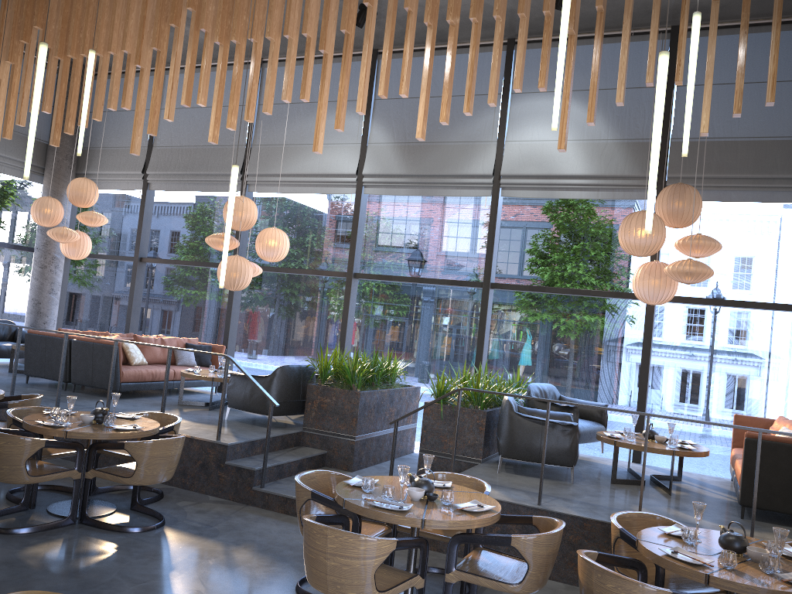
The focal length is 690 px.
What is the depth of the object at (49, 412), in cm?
610.9
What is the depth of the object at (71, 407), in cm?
574.0
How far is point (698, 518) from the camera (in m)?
4.102
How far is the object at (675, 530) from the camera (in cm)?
425.4
